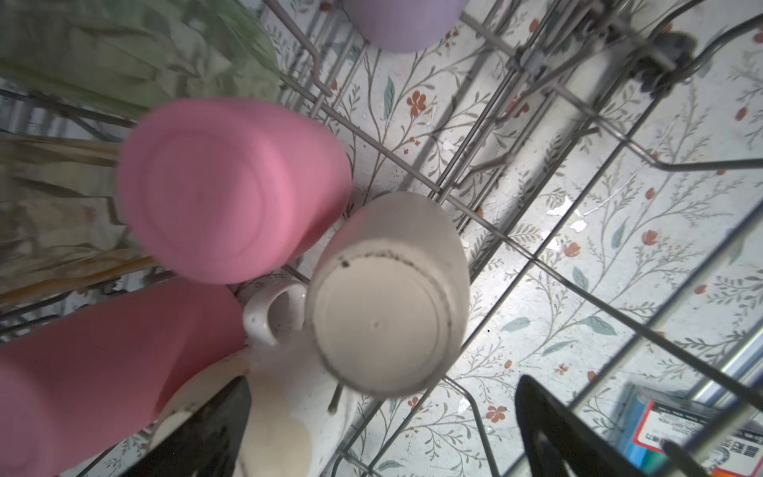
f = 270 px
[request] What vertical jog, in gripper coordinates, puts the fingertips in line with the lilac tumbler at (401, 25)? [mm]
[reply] Move the gripper 117 millimeters up.
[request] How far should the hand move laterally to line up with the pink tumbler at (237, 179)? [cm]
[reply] Probably 4.6 centimeters left.
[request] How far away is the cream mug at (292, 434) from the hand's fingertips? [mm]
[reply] It's 71 millimeters.
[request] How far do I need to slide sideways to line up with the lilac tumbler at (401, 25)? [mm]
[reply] 12 millimeters right, more or less.
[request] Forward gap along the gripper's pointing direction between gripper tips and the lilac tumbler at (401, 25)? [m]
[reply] 0.106 meters from the fingertips.
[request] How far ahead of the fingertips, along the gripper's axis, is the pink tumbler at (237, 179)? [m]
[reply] 0.024 meters from the fingertips.
